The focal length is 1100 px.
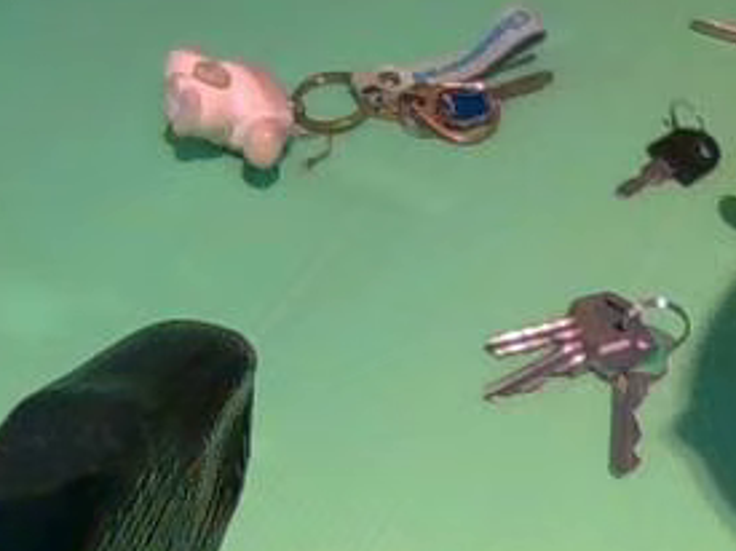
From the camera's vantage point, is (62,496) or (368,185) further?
(368,185)

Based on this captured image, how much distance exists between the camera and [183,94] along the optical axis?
0.34m

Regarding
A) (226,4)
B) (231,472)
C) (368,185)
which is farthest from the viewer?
(226,4)

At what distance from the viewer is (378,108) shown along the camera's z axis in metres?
0.37

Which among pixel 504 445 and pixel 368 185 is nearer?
pixel 504 445

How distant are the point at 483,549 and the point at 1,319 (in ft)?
0.48

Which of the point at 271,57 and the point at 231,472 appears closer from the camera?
the point at 231,472

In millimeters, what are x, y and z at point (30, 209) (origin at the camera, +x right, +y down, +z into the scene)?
(-98, -19, 336)

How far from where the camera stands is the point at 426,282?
325 millimetres

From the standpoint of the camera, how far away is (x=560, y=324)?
1.034ft

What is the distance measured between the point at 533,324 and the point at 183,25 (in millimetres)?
168

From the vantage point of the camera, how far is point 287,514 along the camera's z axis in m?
0.28

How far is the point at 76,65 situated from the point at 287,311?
0.12m

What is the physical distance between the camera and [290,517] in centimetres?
27.7

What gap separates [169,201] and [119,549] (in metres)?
0.27

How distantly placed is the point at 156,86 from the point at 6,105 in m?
0.05

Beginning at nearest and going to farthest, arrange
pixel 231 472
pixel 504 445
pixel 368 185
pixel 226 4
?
pixel 231 472 → pixel 504 445 → pixel 368 185 → pixel 226 4

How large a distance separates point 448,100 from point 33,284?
142 mm

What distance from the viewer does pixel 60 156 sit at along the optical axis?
349 millimetres

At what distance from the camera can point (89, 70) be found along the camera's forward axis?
1.227 feet

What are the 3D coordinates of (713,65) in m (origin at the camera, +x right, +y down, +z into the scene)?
(0.127, -0.077, 0.391)

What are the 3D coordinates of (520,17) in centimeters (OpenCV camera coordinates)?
(5.3, -9.0, 37.9)

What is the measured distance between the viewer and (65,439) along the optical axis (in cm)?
7.6
